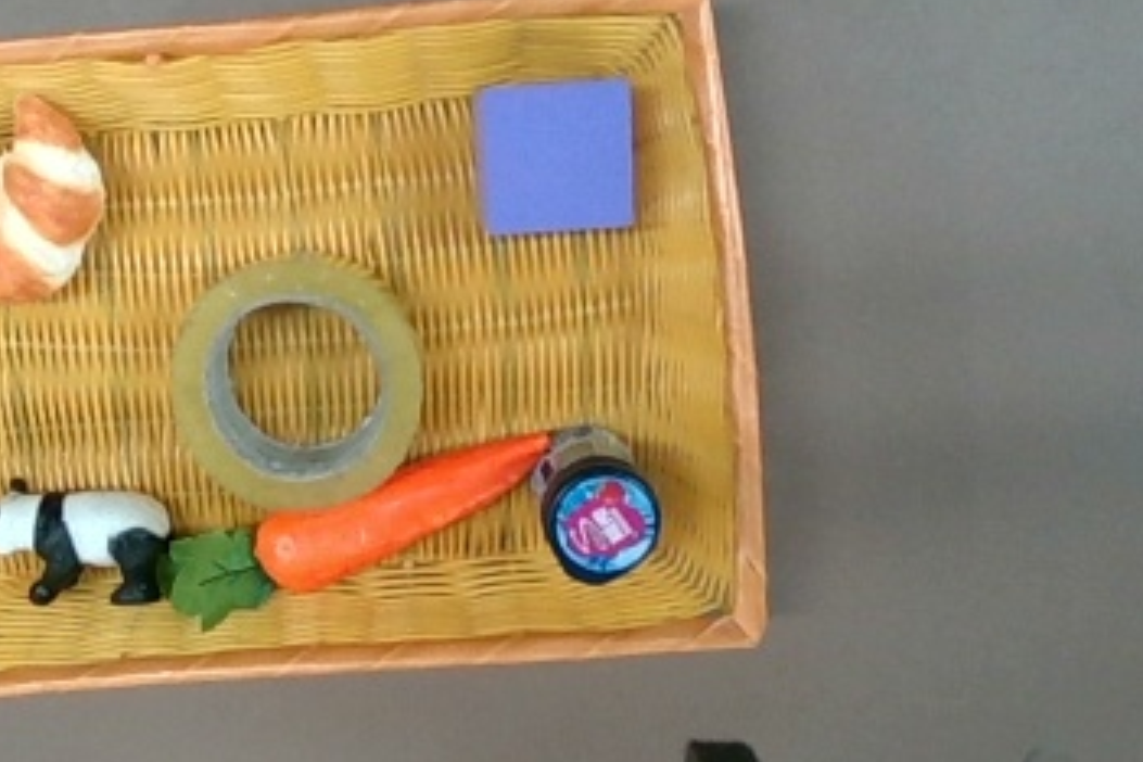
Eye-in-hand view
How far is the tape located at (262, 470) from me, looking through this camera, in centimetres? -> 55.6
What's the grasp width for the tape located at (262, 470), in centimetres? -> 10.7
